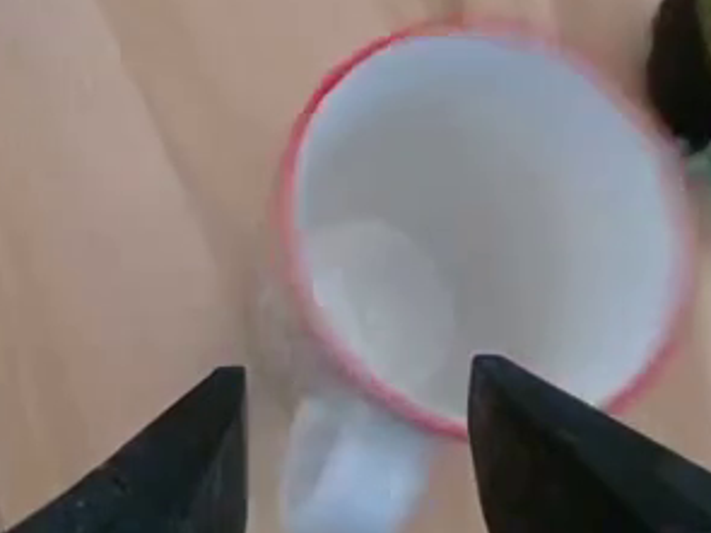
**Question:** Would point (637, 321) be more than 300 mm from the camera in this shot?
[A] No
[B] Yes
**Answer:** [A] No

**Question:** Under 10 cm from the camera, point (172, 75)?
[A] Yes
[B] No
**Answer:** [B] No

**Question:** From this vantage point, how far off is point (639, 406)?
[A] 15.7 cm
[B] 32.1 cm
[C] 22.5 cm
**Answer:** [B] 32.1 cm

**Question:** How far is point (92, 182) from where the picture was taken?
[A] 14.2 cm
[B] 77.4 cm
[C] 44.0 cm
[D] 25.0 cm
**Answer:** [D] 25.0 cm

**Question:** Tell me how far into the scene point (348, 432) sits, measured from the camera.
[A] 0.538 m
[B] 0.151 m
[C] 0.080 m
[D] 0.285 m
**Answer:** [B] 0.151 m

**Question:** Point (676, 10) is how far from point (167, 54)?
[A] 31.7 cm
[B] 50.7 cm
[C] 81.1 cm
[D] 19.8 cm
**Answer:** [D] 19.8 cm

